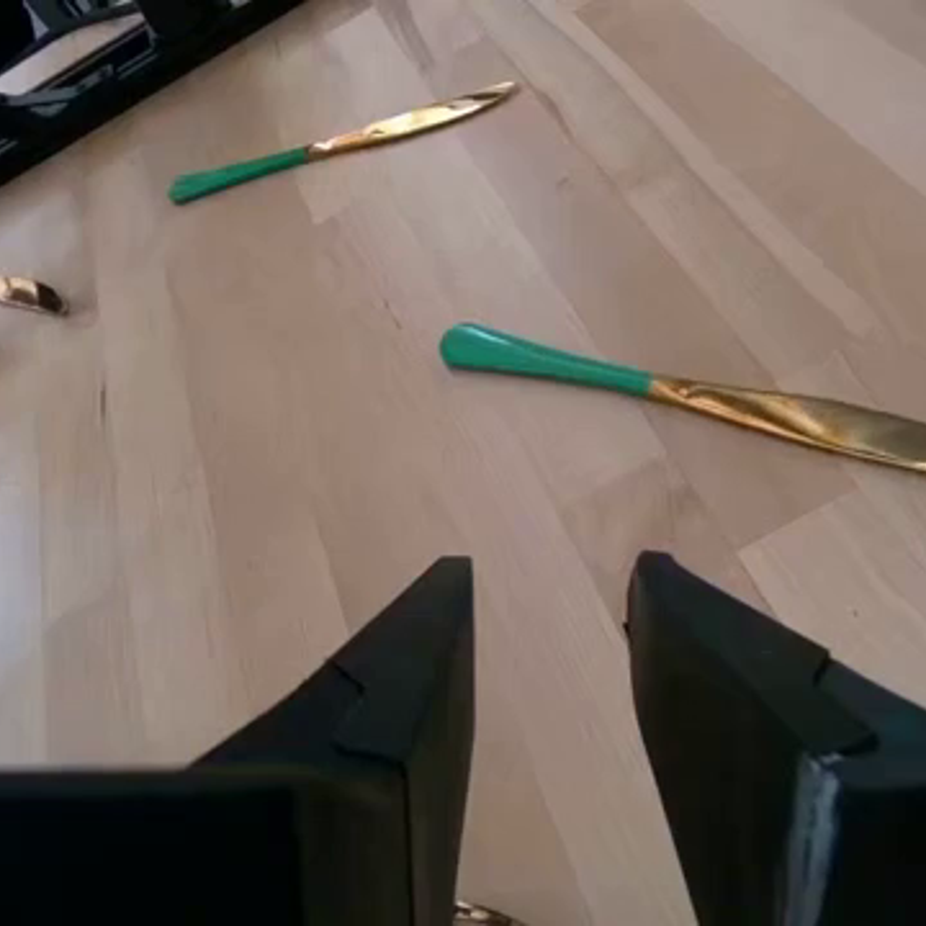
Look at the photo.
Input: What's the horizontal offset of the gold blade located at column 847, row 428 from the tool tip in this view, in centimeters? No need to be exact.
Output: Right 12 cm.
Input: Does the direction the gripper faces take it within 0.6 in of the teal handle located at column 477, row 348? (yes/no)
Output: No.
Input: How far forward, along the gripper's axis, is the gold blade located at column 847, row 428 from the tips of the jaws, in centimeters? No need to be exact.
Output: 18 cm.
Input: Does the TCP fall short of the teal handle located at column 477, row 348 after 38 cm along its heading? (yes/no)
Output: No.
